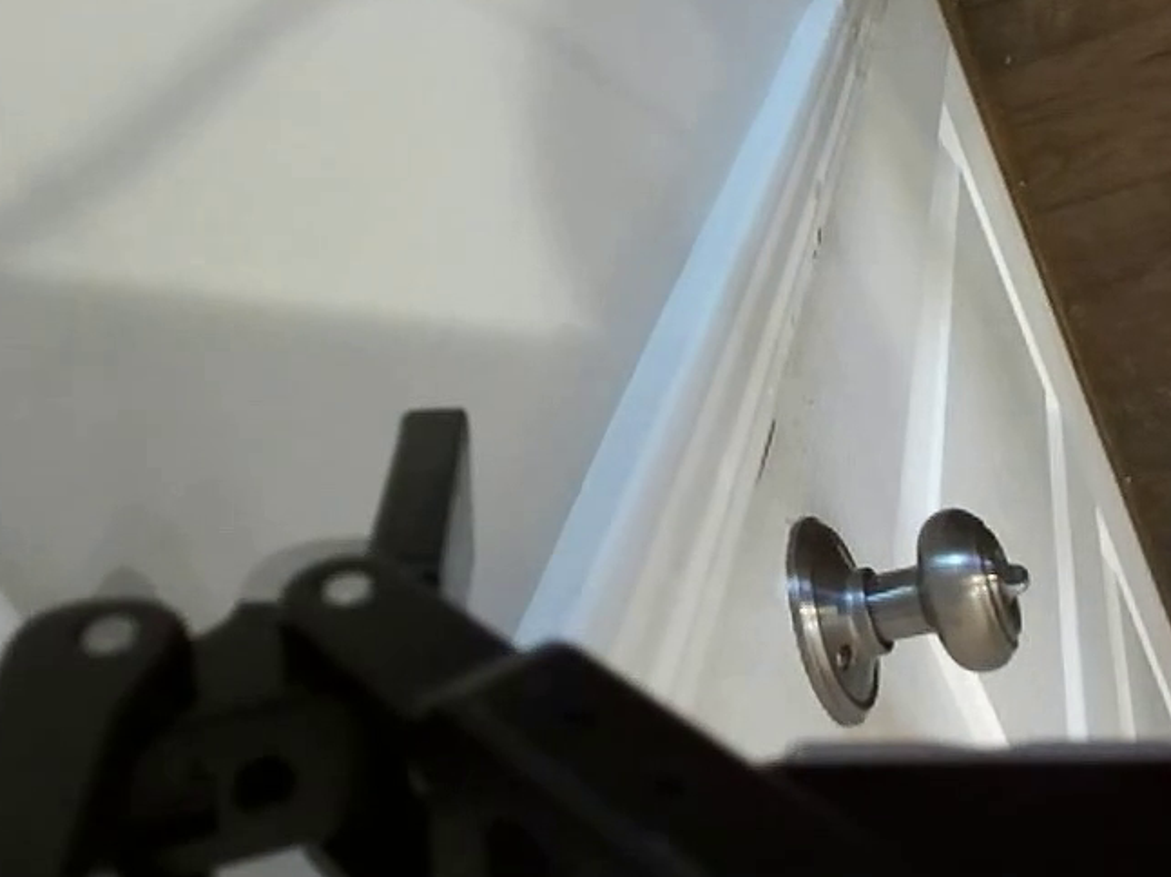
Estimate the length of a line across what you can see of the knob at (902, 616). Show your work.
True span ≈ 7.1 cm
Endpoints: (792, 622), (1019, 610)
Span in pixels = √((1019 − 792)² + (622 − 610)²) = 227 px
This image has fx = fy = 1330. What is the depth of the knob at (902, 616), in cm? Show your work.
Distance from the camera = focal length × true span ÷ span in pixels = 1330 × 7.1 ÷ 227 = 41.6 cm
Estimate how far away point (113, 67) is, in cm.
20.5
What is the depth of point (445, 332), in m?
0.269
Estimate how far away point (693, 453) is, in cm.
33.6
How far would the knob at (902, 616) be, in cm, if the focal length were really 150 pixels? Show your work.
Distance from the camera = focal length × true span ÷ span in pixels = 150 × 7.1 ÷ 227 = 4.7 cm
